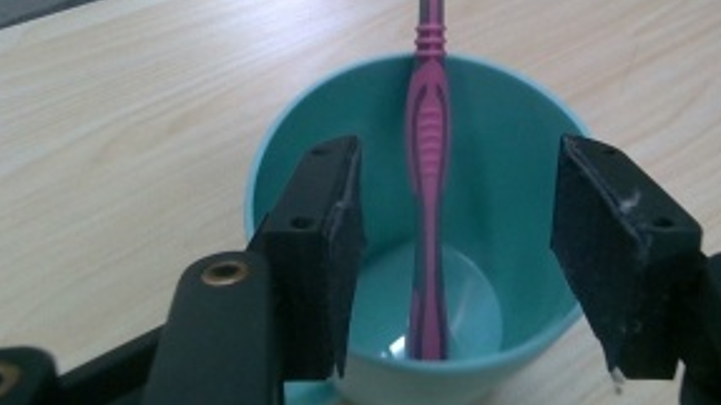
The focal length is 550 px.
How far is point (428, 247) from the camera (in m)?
0.14
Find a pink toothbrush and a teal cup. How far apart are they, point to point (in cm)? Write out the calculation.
Pink toothbrush: at (428, 157), depth ≈ 15.2 cm
Teal cup: at (528, 157), depth ≈ 16.3 cm
Gap in the image plane ≈ 3.0 cm
Depth gap = 16.3 − 15.2 = 1.1 cm
Total distance = √(gap in the image plane² + depth gap²) = √(3.0² + 1.1²) = 3.2 cm
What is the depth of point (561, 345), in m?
0.21
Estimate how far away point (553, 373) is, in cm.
20.1
